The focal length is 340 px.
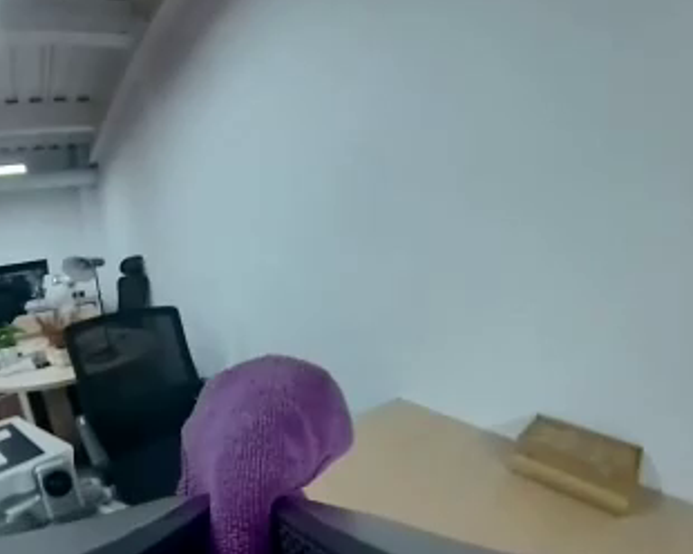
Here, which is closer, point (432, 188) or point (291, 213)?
point (432, 188)

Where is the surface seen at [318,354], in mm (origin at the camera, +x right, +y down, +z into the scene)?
(-88, 258, 1124)

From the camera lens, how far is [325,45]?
3.090 feet

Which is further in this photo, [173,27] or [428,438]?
[173,27]

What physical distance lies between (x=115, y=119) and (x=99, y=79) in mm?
455

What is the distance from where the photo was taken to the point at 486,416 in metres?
0.745

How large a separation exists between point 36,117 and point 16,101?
261mm

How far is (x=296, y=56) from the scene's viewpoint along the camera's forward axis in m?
1.026

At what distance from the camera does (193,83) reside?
4.952 ft

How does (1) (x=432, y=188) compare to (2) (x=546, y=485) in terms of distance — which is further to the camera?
(1) (x=432, y=188)

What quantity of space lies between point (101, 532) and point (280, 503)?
52 millimetres

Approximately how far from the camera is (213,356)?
5.599 ft

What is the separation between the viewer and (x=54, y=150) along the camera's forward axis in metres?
3.300

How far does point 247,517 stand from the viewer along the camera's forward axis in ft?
0.263

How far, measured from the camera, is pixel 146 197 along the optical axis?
217.6 centimetres

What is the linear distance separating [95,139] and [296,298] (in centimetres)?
346.3

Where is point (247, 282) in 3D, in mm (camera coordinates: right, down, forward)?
(-415, 17, 1390)

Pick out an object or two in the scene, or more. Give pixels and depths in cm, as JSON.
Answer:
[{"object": "purple cloth", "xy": [258, 443], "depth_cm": 9.1}]
